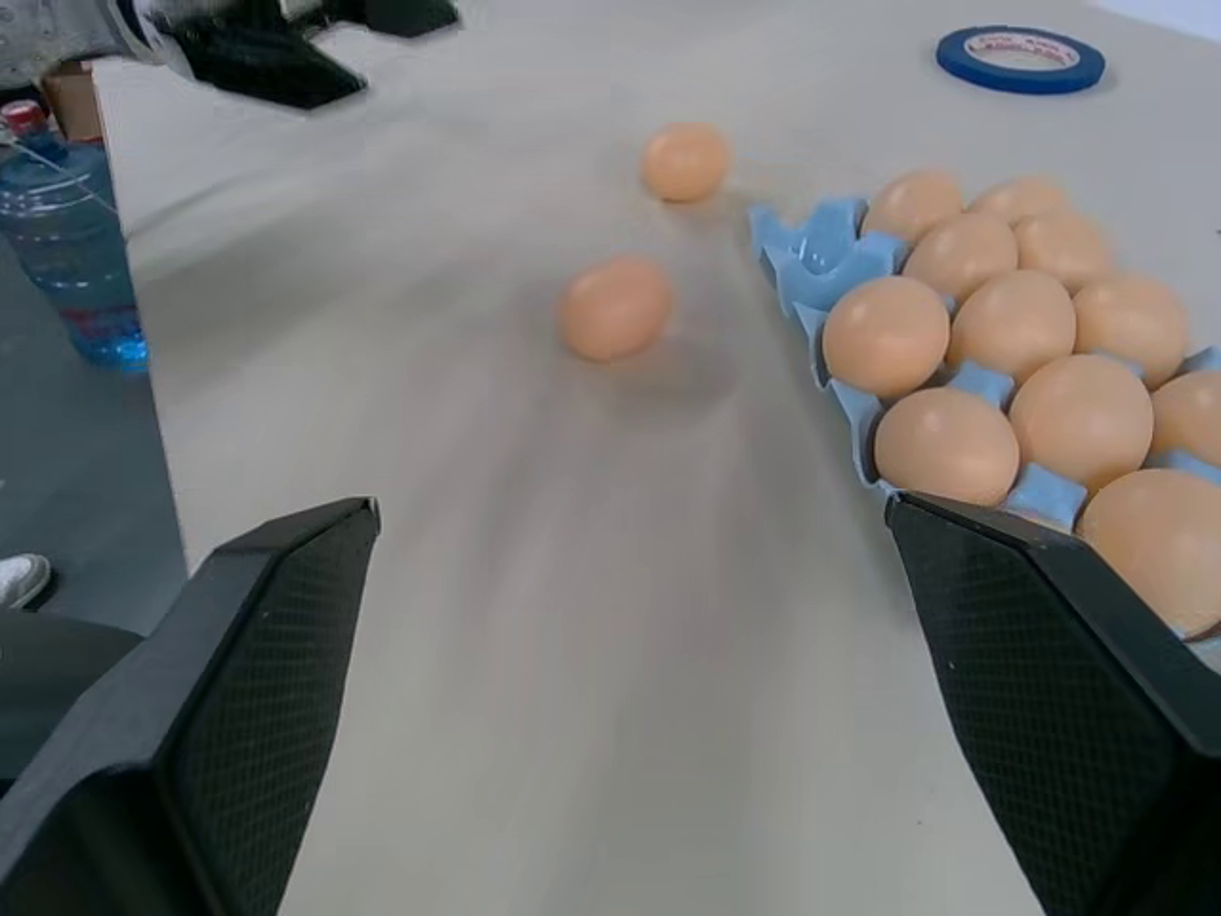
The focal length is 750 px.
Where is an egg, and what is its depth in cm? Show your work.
Location: (888, 329)
Endpoints: (834, 308), (940, 361)
Span in pixels = sqrt((940 - 834)**2 + (361 - 308)**2) = 119 px
Physical span ~ 3.9 cm
Depth = focal length * physical span / span in pixels = 750 * 3.9 / 119 = 24.6 cm
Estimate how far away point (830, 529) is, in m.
0.25
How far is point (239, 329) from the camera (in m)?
0.34
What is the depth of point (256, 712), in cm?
6.5
